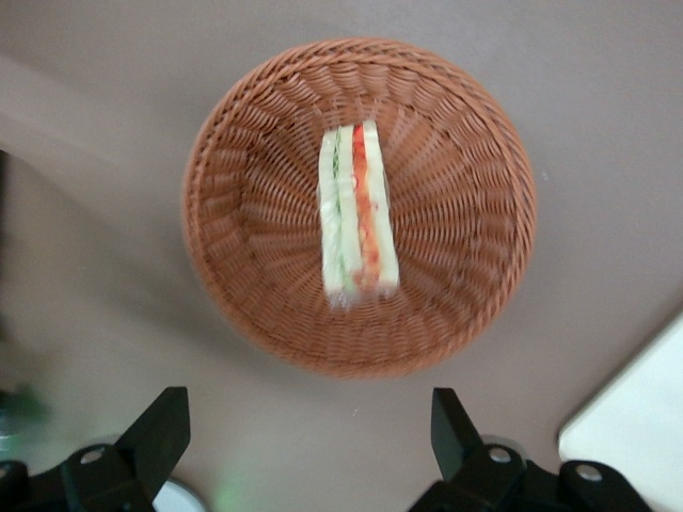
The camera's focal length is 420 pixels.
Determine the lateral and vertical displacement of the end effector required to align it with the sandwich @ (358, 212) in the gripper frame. Right by 2.3 cm, then up by 6.4 cm
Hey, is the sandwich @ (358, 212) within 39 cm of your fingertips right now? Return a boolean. True
